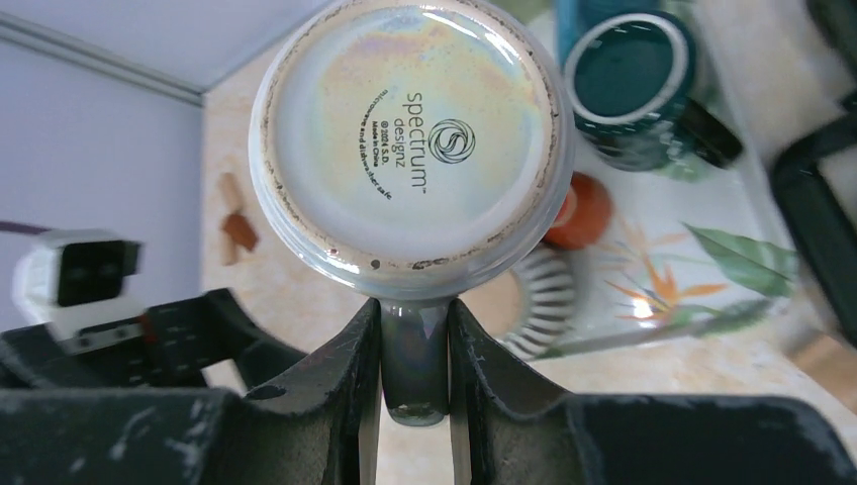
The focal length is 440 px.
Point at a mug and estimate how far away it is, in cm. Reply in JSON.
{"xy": [411, 125], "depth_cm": 10.7}
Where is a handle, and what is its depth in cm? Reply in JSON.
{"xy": [719, 147], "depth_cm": 26.2}
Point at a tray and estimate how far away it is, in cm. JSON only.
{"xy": [685, 272], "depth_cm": 31.3}
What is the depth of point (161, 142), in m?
0.775
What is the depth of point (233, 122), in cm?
72.3
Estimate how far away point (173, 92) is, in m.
0.792
